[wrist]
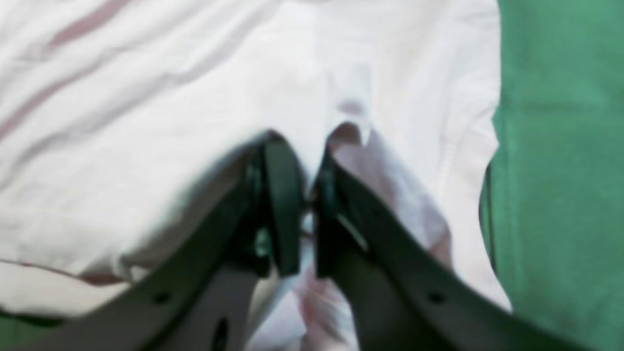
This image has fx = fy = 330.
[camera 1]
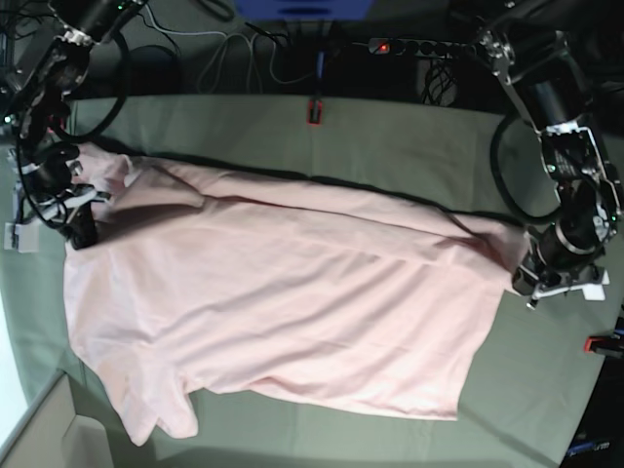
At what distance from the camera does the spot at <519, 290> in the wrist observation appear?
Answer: 7.3 inches
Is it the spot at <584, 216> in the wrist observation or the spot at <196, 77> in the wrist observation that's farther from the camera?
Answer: The spot at <196, 77> in the wrist observation
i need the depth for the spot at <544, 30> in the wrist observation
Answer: 9.1 inches
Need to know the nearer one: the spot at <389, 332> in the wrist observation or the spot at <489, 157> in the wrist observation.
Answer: The spot at <389, 332> in the wrist observation
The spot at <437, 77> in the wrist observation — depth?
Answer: 9.2 inches
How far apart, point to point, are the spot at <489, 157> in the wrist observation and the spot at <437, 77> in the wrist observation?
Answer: 2.6 inches
